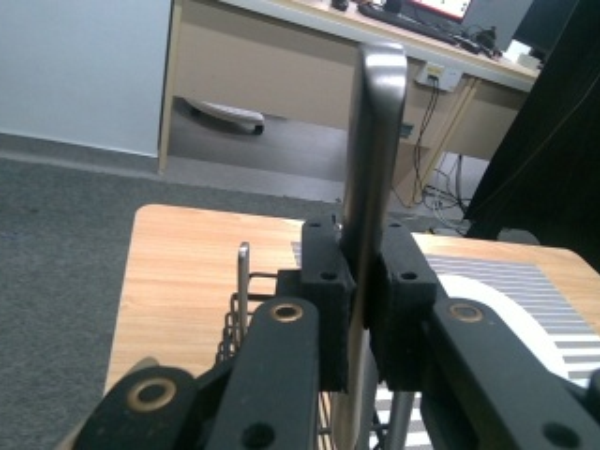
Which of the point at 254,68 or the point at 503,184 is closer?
the point at 254,68

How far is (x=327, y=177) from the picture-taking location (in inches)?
79.57

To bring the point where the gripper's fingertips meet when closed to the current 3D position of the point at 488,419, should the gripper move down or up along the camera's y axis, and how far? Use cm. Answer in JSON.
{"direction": "down", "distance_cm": 1.9}

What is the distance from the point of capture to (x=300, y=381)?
0.183 feet

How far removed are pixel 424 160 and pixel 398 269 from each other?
1.912 meters

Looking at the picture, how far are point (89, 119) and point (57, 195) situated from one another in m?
0.299

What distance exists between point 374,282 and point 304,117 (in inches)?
63.58

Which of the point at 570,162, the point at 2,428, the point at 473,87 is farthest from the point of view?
the point at 473,87

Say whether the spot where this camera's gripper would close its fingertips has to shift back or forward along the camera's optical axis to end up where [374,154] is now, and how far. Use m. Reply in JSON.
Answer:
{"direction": "back", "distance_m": 0.037}

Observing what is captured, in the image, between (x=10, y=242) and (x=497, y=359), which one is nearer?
(x=497, y=359)

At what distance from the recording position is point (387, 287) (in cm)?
7.9

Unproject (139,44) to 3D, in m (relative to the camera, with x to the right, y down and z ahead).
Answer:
(-0.521, -0.590, 1.326)

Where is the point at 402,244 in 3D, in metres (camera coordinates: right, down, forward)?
(0.023, 0.004, 0.091)

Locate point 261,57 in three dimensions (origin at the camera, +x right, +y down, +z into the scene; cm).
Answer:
(-13.6, -60.2, 145.3)

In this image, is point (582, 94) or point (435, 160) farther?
point (435, 160)

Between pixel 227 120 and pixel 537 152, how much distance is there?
4.823ft

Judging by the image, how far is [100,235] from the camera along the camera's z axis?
50.81 inches

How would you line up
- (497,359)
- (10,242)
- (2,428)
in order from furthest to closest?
(10,242), (2,428), (497,359)

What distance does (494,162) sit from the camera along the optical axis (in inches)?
64.19

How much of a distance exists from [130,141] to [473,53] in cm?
144.3

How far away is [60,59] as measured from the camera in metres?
1.314

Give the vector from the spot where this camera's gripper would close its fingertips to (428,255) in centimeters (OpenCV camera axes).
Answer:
(18.5, 4.1, 50.8)

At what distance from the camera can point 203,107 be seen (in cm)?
201.3

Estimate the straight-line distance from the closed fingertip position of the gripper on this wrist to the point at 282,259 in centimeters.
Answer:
40.6

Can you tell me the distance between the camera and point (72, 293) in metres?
1.099

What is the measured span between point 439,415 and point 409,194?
198.9 cm

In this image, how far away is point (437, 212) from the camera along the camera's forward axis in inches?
80.84
